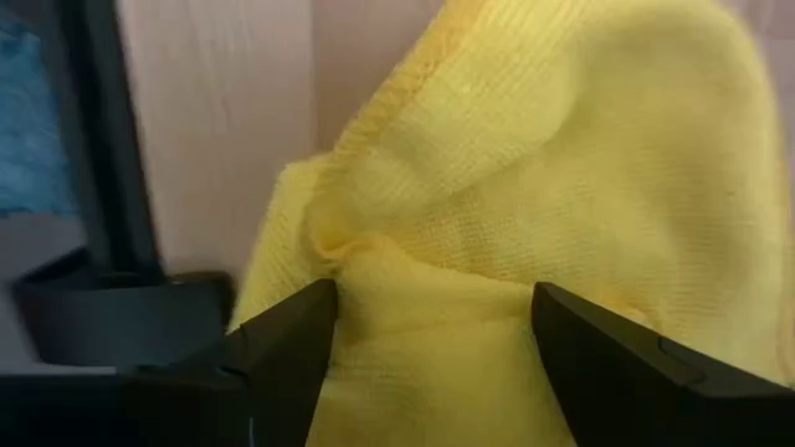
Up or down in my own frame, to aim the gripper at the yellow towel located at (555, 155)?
up
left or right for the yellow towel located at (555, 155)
right
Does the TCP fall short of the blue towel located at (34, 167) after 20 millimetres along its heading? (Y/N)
N
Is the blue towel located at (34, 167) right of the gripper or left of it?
left
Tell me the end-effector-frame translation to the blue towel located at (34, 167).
left by 109 millimetres; up by 33 millimetres; forward by 9 millimetres
